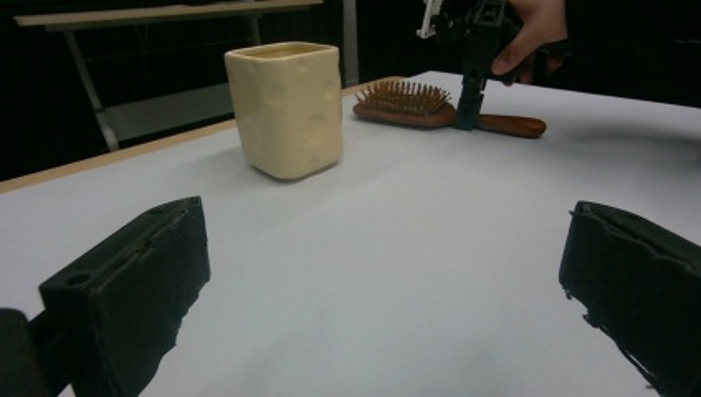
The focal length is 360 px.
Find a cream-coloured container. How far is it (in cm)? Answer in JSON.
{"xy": [283, 73], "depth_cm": 28.5}
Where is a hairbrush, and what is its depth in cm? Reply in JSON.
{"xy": [410, 103], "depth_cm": 45.6}
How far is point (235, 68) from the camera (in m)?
0.305
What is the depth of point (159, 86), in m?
1.622
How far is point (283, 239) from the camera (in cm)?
26.3
